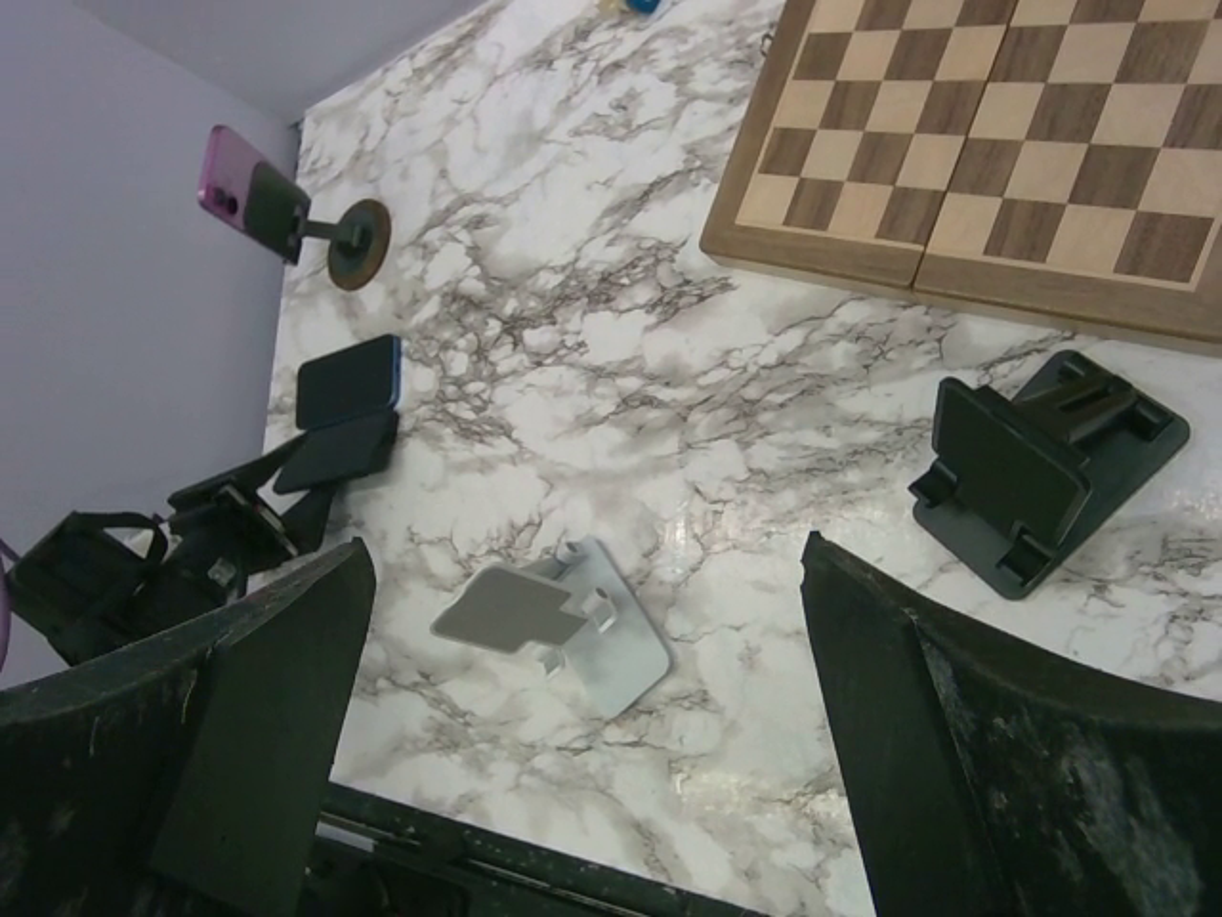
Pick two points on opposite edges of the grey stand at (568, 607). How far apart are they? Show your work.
True span ≈ 8.7 cm
Opposite edges: (543, 663), (598, 545)
Apparent span = sqrt((598 - 543)^2 + (663 - 545)^2) = 130 px
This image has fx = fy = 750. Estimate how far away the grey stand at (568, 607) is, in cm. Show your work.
Depth = focal length * true span / apparent span = 750 * 8.7 / 130 = 50.2 cm
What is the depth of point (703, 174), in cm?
52.0
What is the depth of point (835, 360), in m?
0.44
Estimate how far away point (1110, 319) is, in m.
0.34
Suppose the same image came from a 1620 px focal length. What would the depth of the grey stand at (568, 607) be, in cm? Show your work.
Depth = focal length * true span / apparent span = 1620 * 8.7 / 130 = 108.4 cm
